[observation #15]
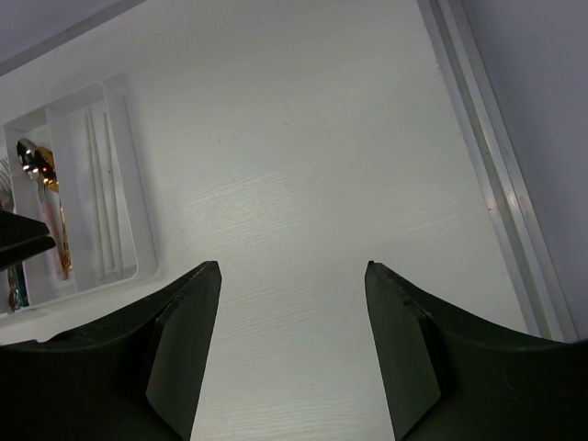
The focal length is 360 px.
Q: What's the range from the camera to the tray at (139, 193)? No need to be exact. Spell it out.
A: Forty-seven centimetres
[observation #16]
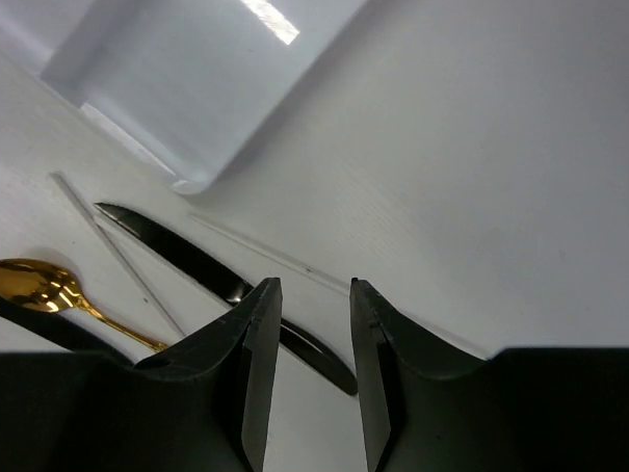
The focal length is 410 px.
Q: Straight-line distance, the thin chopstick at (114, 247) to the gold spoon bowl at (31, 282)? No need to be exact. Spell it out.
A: Five centimetres
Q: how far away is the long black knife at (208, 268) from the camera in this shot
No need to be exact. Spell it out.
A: Twenty-seven centimetres
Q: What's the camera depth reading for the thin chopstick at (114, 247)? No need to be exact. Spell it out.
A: Twenty-six centimetres
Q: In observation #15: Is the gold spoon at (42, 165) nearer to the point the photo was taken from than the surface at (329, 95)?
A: Nope
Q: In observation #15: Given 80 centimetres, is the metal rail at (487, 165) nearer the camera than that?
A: Yep
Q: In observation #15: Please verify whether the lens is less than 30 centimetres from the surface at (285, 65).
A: Nope
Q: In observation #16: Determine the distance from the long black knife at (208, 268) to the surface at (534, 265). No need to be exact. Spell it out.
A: Twenty-two centimetres
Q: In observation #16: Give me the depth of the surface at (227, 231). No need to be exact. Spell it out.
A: Twenty-seven centimetres
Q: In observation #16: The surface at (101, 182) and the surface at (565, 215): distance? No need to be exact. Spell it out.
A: Thirty-one centimetres
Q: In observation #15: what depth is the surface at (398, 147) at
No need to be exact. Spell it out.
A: Thirty-nine centimetres
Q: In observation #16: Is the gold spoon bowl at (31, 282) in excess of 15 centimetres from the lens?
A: Yep
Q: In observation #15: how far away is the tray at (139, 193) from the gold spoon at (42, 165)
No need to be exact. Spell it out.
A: Fifteen centimetres
